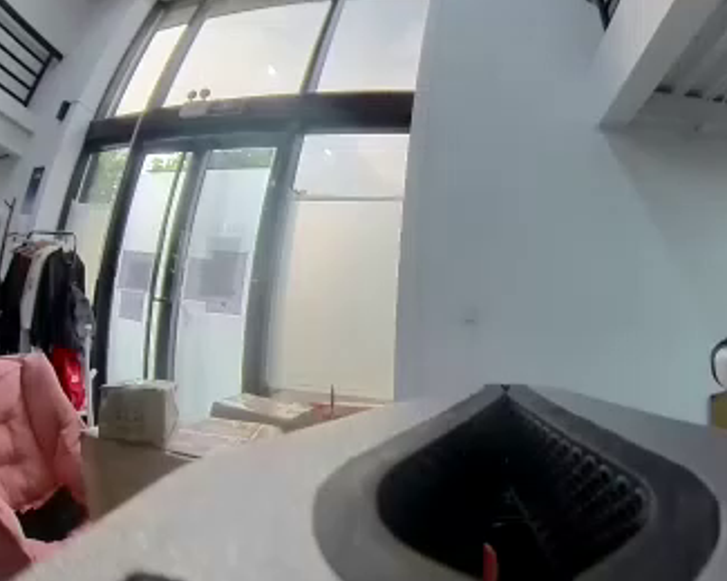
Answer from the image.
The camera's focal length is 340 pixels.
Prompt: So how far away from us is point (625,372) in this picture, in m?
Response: It's 1.37 meters away.

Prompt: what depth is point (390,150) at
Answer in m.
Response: Depth: 2.24 meters.

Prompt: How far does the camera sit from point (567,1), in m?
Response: The depth is 1.63 meters.

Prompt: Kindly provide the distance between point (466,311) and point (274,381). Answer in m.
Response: They're about 1.28 meters apart.

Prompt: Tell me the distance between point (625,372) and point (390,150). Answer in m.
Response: The distance is about 2.03 meters.

